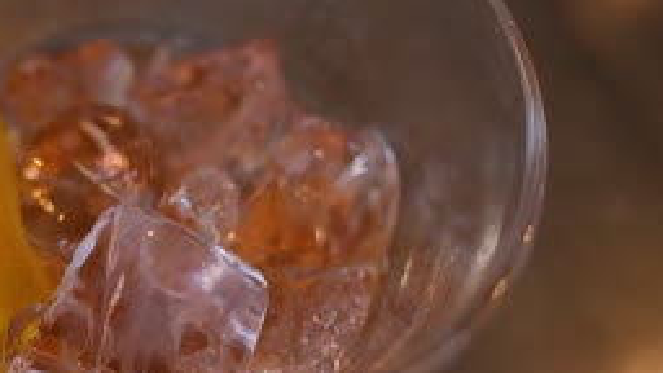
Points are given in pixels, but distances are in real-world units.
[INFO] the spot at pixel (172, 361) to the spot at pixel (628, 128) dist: 96 mm
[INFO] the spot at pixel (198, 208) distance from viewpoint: 226 mm
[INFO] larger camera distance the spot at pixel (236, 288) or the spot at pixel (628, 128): The spot at pixel (628, 128)
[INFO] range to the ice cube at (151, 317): 209 mm
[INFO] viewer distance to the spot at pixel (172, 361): 208 mm
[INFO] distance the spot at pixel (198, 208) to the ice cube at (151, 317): 22 mm
